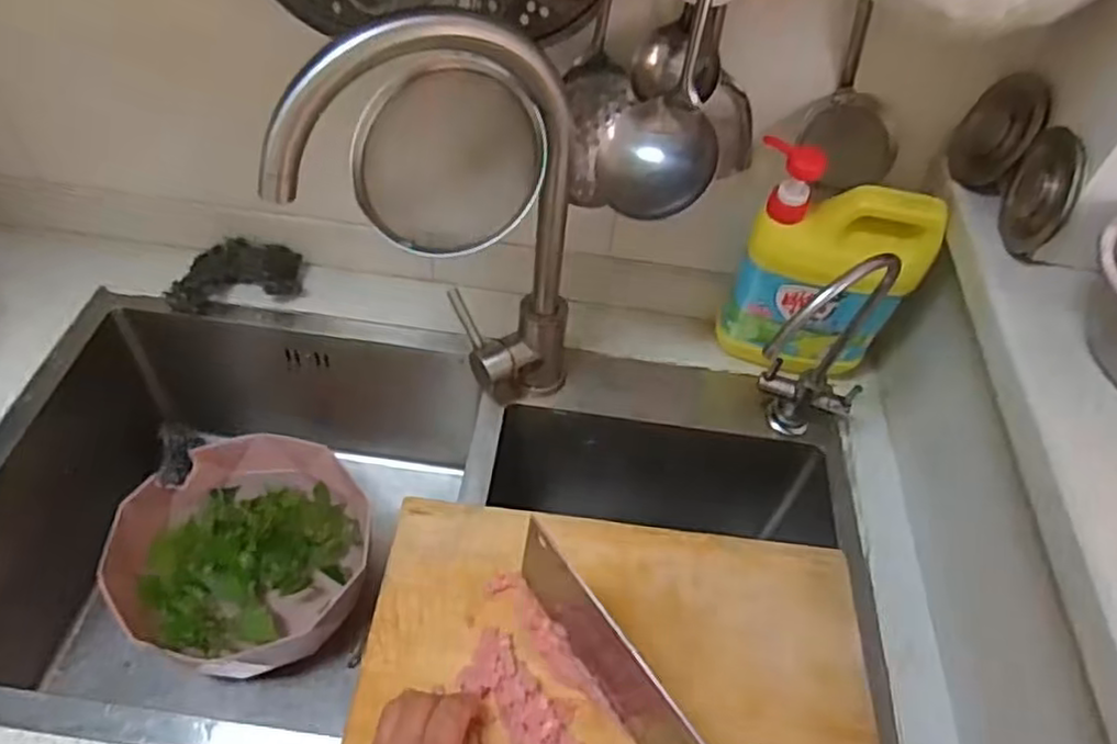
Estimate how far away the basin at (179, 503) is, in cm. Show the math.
Edge pixels: (100, 558), (369, 556)
True size ≈ 27.6 cm
Size in the image = sqrt((369 - 100)^2 + (558 - 556)^2) = 269 px
Focal length ≈ 750 px
Depth = focal length * true size / size in the image = 750 * 27.6 / 269 = 77.0 cm
